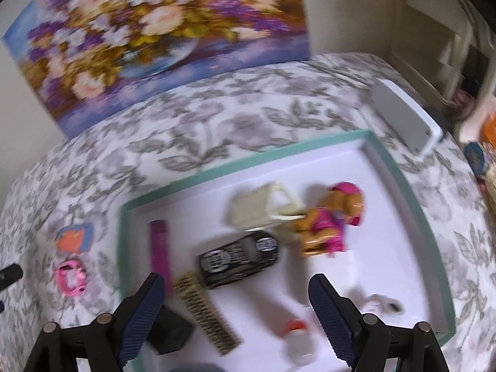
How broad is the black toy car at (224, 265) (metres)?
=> 0.032 m
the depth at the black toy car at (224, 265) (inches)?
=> 6.4 in
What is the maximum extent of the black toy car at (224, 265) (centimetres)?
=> 6.7 cm
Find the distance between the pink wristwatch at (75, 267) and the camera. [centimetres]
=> 21.4 cm
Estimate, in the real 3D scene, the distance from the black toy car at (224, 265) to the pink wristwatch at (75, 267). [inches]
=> 8.2 in
